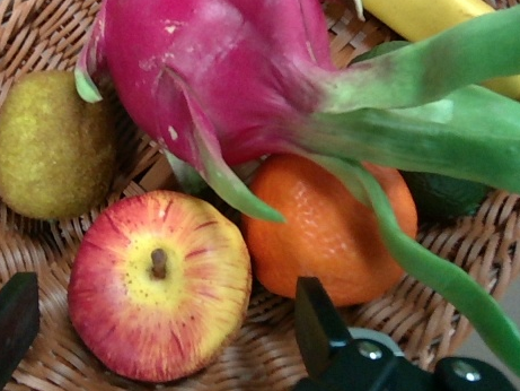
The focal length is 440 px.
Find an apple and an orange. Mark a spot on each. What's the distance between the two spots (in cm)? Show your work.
Apple: pixel (160, 280), depth ≈ 16.1 cm
Orange: pixel (328, 241), depth ≈ 16.1 cm
Difference in the image plane ≈ 6.4 cm
Depth difference = 16.1 - 16.1 = 0.0 cm
Total distance = √(difference in the image plane² + depth difference²) = √(6.4² + 0.0²) = 6.4 cm
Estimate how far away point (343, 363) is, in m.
0.10
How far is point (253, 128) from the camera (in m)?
0.17
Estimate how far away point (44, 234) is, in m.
0.22
